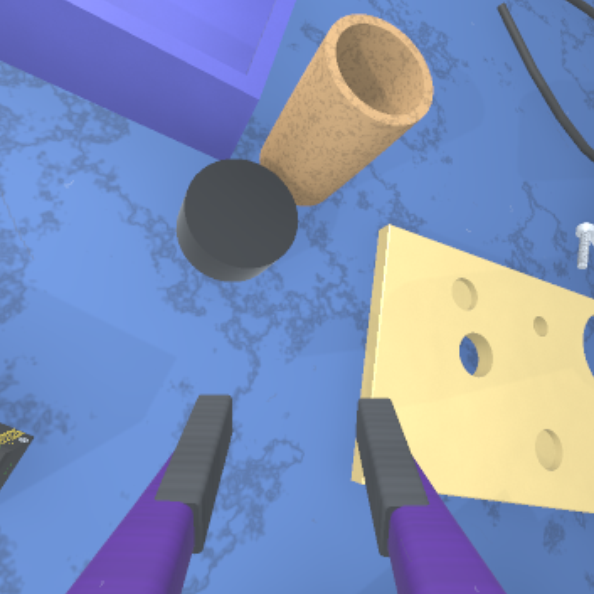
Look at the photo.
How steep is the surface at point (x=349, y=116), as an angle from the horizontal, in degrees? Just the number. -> 90
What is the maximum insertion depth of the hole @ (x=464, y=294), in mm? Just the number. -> 4
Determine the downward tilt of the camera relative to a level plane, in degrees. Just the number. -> 65
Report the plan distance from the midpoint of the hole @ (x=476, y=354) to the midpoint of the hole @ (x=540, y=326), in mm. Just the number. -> 45
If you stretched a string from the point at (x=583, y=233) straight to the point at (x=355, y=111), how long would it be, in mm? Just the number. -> 191
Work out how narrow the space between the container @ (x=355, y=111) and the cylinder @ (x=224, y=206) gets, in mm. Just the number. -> 6
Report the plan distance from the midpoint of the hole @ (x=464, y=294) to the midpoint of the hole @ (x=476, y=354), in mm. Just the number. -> 27
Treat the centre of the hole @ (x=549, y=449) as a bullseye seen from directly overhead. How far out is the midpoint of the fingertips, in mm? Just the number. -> 135
